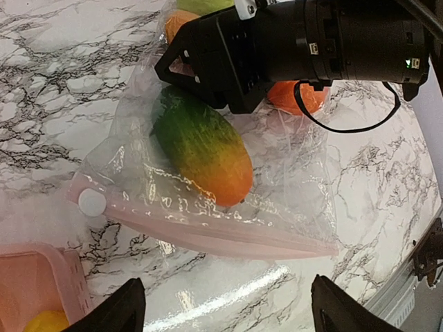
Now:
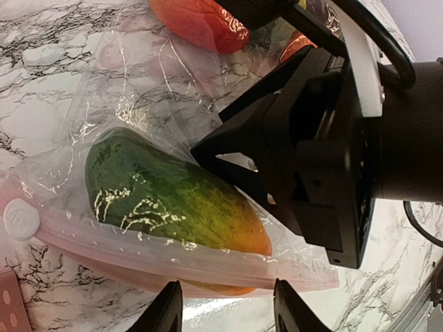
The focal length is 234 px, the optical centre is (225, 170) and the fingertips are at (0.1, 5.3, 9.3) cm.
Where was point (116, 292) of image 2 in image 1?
[159, 258]
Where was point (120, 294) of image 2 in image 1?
[162, 260]
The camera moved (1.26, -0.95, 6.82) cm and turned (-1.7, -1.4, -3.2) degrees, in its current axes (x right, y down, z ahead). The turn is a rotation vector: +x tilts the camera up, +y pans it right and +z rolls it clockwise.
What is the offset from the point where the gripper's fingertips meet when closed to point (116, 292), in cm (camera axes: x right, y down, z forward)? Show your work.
Match in image 1: (159, 258)
Lens distortion: too large to triangulate
Depth ≈ 12.5 cm
Right of the camera ≈ -7.0 cm
Down from the camera ≈ 7.8 cm
Offset = (right, down, depth) - fingertips = (-7.0, 7.8, 12.5) - (0.1, 5.3, 9.3) = (-7.1, 2.5, 3.2) cm
Is that point where the fingertips would close? no
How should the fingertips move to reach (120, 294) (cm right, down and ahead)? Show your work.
Match in image 1: (162, 260)
Lens distortion: too large to triangulate
Depth ≈ 12.6 cm
Right of the camera ≈ -6.8 cm
Down from the camera ≈ 8.0 cm
Offset = (right, down, depth) - fingertips = (-6.8, 8.0, 12.6) - (0.1, 5.3, 9.3) = (-6.9, 2.7, 3.3) cm
Is that point where the fingertips would close? no
